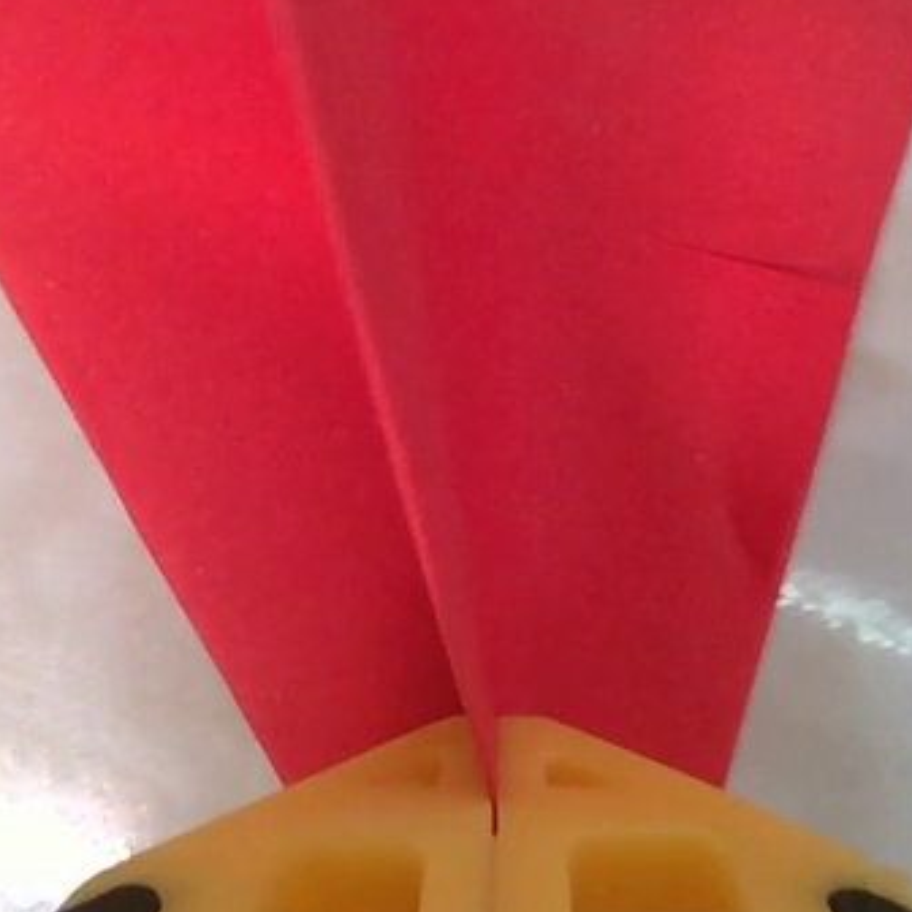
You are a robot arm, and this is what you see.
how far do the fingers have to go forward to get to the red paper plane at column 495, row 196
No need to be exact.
1 inch

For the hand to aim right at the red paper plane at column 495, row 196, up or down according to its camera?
Up

